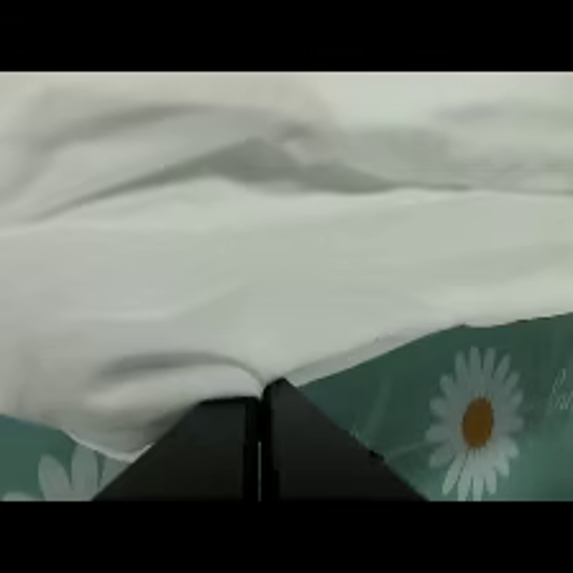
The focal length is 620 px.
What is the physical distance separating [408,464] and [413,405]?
0.043m

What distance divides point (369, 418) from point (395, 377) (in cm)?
3.5

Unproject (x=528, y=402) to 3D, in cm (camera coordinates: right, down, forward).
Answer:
(22.1, 9.0, 52.0)

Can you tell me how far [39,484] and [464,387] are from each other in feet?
1.039

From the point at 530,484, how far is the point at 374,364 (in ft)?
0.717

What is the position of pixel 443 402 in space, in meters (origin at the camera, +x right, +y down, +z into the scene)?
(0.133, 0.081, 0.464)

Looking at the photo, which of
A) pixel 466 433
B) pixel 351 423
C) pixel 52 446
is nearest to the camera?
pixel 52 446

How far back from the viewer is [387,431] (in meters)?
0.433

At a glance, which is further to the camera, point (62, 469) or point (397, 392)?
point (397, 392)

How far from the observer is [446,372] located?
463 millimetres

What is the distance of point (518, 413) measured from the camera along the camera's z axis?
1.685ft

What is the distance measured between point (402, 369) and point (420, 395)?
0.093 feet

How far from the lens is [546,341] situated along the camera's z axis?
529 mm

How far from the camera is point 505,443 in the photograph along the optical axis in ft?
1.662

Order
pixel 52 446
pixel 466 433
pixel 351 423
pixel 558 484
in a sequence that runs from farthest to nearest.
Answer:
pixel 558 484 → pixel 466 433 → pixel 351 423 → pixel 52 446

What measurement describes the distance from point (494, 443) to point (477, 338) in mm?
92

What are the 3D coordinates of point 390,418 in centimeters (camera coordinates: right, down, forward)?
(8.7, 8.6, 43.4)

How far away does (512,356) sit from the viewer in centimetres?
50.5

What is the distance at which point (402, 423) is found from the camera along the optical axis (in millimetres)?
441

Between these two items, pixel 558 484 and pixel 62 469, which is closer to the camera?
pixel 62 469

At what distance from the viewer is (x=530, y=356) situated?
519 mm

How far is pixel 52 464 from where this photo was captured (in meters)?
0.308

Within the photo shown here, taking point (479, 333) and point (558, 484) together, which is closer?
point (479, 333)
